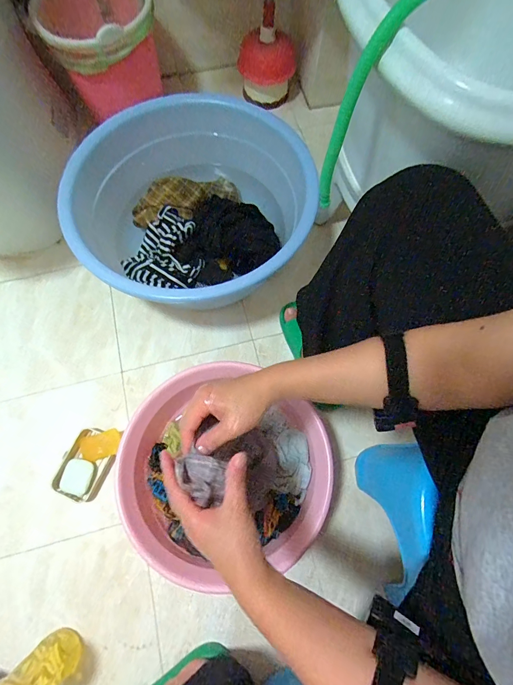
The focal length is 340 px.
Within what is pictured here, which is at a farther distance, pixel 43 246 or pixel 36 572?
pixel 43 246

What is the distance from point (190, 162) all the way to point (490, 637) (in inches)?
37.90

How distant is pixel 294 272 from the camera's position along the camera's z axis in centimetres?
85.1

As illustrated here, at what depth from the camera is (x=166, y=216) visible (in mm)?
752

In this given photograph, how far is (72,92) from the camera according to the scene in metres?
0.942

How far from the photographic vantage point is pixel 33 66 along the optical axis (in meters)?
0.814

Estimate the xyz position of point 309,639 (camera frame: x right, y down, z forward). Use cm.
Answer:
(4.5, 25.5, 29.5)

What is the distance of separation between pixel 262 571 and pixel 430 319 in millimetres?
497

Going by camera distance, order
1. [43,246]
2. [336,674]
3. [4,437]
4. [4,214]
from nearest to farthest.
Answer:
[336,674] → [4,437] → [4,214] → [43,246]

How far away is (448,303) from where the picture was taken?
58.8cm

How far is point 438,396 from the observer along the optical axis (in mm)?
349

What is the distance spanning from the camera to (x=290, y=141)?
0.724 meters

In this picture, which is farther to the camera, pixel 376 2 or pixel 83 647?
pixel 83 647

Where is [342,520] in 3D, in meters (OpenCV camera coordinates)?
(0.167, 0.345, 0.667)

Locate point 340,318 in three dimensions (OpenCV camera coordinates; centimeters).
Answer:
(16.6, -4.7, 67.6)

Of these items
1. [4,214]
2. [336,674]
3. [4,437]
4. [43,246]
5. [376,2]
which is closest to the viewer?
[336,674]

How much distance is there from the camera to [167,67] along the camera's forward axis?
959mm

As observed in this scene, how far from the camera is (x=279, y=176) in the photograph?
2.602 ft

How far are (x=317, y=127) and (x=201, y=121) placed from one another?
396mm

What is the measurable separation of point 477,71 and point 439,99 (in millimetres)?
302

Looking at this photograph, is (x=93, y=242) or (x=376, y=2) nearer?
(x=376, y=2)

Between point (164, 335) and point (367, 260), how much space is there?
0.466 meters

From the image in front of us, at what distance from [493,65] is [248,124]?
45.0cm
